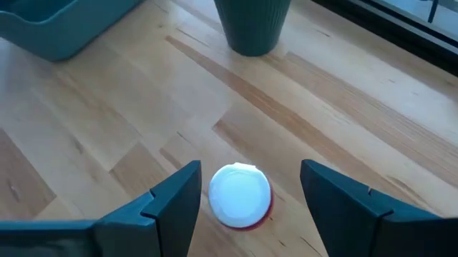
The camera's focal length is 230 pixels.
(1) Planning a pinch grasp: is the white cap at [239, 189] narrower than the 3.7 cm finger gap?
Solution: Yes
